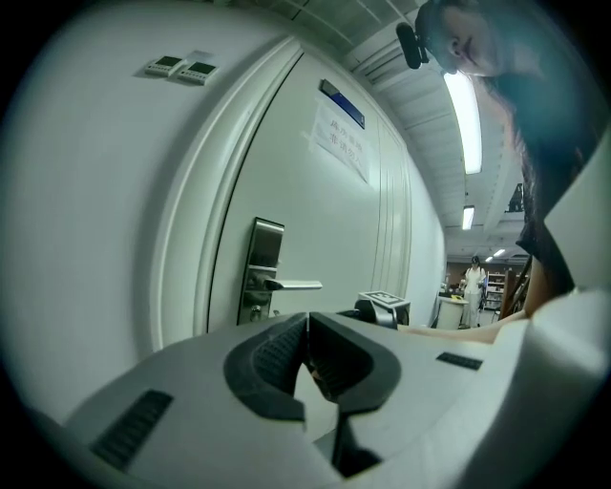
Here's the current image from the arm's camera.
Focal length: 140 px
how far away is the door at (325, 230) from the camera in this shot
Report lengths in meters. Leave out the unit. 0.398
